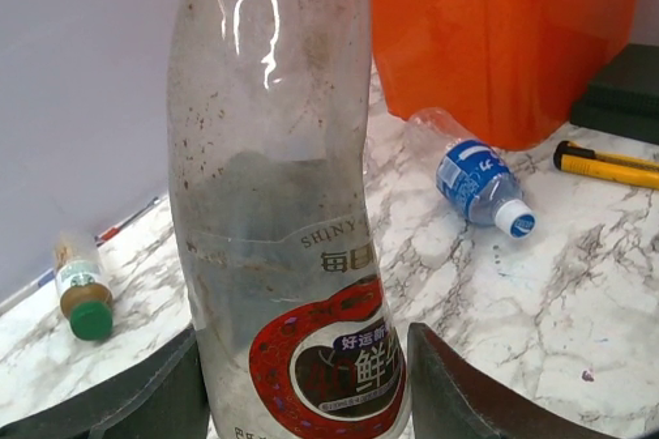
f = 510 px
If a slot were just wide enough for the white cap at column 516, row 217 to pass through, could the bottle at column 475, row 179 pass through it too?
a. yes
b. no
b.
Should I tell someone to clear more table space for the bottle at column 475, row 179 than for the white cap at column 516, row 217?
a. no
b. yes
b.
